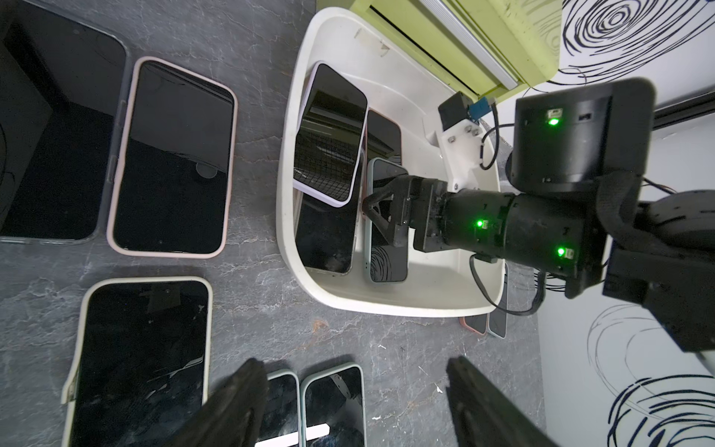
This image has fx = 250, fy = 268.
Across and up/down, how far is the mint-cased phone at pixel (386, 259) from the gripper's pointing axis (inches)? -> Move 1.6 inches right and 3.5 inches down.
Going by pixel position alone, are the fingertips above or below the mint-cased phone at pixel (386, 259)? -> The fingertips appear below the mint-cased phone at pixel (386, 259) in the image.
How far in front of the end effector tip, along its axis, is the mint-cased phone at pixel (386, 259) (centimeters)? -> Still 19.9 centimeters.
